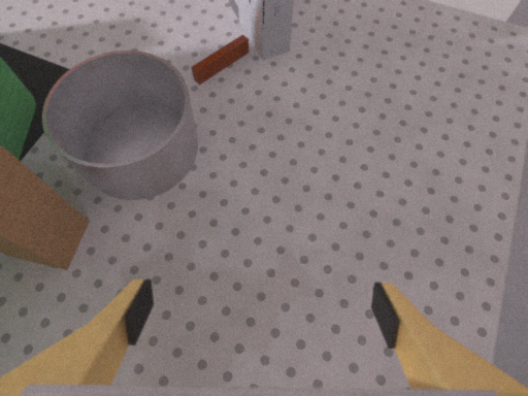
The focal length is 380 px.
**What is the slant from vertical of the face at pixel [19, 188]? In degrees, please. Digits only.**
0

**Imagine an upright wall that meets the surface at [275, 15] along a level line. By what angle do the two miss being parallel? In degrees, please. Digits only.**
0

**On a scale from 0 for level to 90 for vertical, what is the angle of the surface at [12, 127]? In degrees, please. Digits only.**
90

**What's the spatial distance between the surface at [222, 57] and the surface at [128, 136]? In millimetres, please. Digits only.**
111

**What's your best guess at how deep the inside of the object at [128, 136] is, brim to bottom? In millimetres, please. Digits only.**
55

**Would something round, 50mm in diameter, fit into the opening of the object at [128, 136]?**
Yes

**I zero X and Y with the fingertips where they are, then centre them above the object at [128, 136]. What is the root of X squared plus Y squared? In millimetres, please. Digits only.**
182

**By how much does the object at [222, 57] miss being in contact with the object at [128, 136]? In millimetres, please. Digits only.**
32

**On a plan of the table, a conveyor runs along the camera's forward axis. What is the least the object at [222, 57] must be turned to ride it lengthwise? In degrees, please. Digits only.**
48

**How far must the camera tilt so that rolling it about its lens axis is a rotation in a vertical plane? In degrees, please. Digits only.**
65

